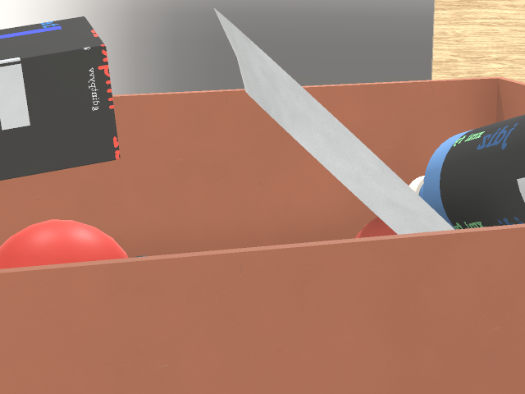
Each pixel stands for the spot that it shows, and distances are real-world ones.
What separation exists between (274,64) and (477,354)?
0.178 metres

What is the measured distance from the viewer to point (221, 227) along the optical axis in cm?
107.2

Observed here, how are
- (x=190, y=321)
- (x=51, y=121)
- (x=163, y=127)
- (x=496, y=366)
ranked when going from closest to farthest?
1. (x=190, y=321)
2. (x=496, y=366)
3. (x=51, y=121)
4. (x=163, y=127)

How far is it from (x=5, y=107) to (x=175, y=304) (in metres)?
0.283

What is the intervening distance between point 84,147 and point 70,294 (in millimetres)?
294

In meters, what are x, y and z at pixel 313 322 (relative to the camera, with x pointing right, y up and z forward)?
(0.021, -0.050, 0.662)

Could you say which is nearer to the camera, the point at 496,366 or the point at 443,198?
the point at 496,366

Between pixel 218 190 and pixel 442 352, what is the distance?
39.8 centimetres

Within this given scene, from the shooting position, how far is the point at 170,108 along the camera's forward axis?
1.042m

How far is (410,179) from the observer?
1.119 metres

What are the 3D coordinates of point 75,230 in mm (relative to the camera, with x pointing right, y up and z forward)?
(-88, -16, 783)

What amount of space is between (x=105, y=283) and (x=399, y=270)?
12.4 cm

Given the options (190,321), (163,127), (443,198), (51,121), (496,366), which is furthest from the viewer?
(163,127)

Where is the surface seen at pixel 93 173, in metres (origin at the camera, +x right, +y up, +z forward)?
(-0.105, 0.015, 1.031)

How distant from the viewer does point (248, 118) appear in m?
1.064

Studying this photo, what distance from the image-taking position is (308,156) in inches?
42.75

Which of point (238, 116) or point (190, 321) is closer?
point (190, 321)

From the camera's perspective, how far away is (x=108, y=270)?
0.623 metres

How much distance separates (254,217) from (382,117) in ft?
0.360

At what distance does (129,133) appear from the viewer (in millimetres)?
1035

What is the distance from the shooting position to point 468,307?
0.688 meters

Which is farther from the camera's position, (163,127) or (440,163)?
(163,127)

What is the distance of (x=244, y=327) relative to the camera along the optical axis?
2.133ft
